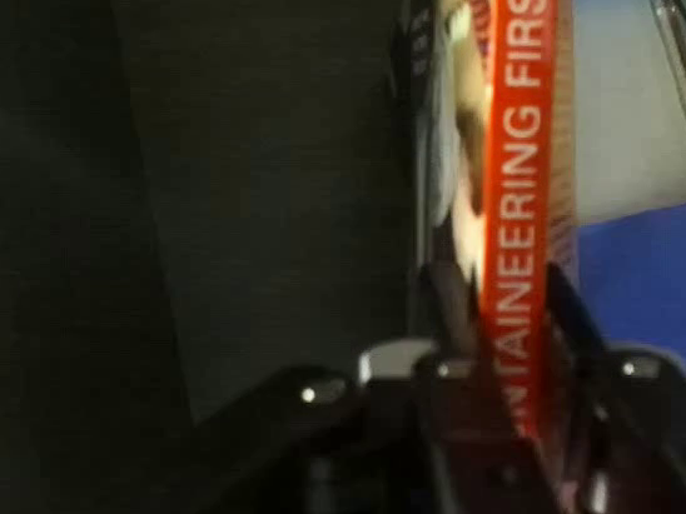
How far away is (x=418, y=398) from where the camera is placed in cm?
12.2

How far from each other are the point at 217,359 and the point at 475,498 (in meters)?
0.430

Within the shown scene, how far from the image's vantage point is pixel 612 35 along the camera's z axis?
300 mm

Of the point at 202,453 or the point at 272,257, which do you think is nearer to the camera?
the point at 202,453

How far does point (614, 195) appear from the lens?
11.56 inches

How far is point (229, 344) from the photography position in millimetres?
515

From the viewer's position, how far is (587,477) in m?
0.134

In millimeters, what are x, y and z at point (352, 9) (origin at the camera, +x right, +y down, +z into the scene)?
(5, -145, 531)

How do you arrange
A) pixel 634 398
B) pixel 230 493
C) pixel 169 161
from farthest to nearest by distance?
pixel 169 161 → pixel 634 398 → pixel 230 493

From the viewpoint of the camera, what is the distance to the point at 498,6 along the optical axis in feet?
0.430

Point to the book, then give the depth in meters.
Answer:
(523, 91), 0.134 meters

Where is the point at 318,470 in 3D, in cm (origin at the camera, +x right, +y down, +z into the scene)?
(-0.3, 2.6, 11.2)

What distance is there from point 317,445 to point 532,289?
0.047 m

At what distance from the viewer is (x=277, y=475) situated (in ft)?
0.341

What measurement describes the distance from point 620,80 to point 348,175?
0.804 feet

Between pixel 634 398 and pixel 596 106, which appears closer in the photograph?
pixel 634 398

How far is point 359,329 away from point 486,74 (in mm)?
397

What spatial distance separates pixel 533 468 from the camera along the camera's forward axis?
3.90 inches
